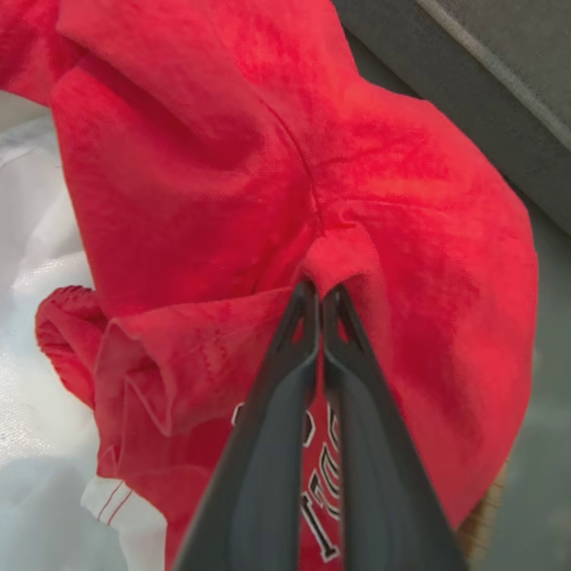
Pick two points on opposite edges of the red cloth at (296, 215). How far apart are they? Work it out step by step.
Actual size ~ 16.9 cm
Edges: (37, 336), (465, 138)
Size in the image = sqrt((465 - 37)**2 + (336 - 138)**2) = 472 px
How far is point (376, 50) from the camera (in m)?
0.283
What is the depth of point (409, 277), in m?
0.120
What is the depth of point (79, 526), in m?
0.170
